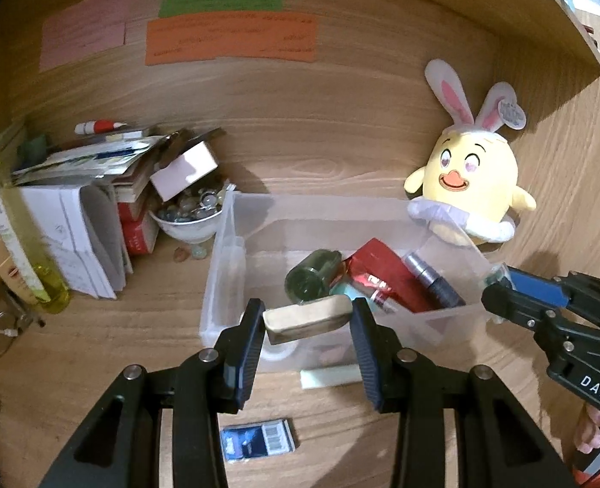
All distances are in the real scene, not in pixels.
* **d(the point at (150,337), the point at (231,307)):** 9 centimetres.
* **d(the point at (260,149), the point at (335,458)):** 35 centimetres.
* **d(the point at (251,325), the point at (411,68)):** 38 centimetres.
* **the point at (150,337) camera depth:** 21 centimetres.
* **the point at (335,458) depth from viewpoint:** 14 centimetres.
